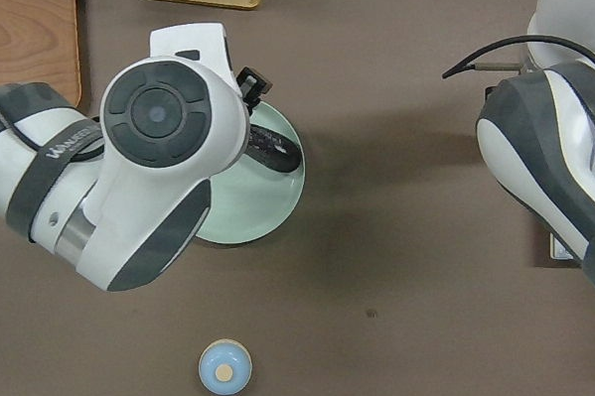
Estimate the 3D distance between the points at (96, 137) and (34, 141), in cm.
4.4
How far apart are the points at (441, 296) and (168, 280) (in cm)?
33.8
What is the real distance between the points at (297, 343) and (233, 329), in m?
0.080
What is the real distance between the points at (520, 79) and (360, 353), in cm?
44.4
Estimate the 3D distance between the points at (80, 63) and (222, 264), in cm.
30.7
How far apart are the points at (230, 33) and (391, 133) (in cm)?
24.0
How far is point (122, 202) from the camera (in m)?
0.454
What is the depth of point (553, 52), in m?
0.575
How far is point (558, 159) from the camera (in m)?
0.479
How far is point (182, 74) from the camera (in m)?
0.437
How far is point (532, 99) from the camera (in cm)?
49.7
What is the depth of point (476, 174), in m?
0.850
